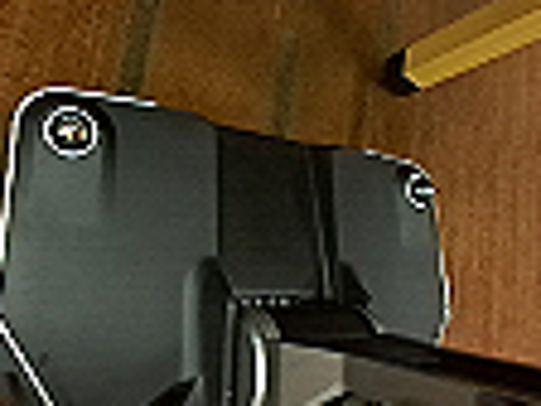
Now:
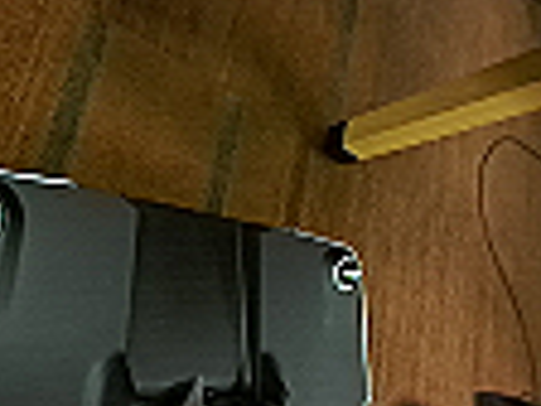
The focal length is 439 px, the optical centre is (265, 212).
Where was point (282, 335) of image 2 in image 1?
[360, 248]
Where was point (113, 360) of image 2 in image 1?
[207, 263]
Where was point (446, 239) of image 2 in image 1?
[517, 171]
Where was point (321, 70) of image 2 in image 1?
[374, 0]
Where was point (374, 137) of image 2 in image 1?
[434, 62]
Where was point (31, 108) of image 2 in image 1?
[101, 56]
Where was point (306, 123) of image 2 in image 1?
[363, 56]
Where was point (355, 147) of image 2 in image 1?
[414, 74]
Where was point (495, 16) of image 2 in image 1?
out of view
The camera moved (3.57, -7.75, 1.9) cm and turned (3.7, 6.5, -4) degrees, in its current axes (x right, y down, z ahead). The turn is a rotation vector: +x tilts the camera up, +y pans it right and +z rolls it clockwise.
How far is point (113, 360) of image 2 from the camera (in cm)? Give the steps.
In image 1: (207, 263)
Lens distortion: small
Without the rotation = (207, 263) rotated by (-3.7, -6.5, 4) degrees = (150, 287)
Disparity in y = 287 − 360 = -73 px
Pixels from centre = 287 − 212 = 75 px
Depth = (focal length × move down − pixels from centre × move ahead) ÷ disparity = (439 × (-7.75) − 75 × 1.9) ÷ (-73) = (-3402.25 − 142.5) ÷ (-73) = -3544.75 ÷ (-73) = 48.6 cm
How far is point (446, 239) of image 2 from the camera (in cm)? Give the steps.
In image 1: (517, 171)
Lens distortion: small
Without the rotation = (517, 171) rotated by (-3.7, -6.5, 4) degrees = (455, 216)
Disparity in y = 216 − 239 = -23 px
Pixels from centre = 216 − 212 = 4 px
Depth = (focal length × move down − pixels from centre × move ahead) ÷ disparity = (439 × (-7.75) − 4 × 1.9) ÷ (-23) = (-3402.25 − 7.6) ÷ (-23) = -3409.85 ÷ (-23) = 148.3 cm
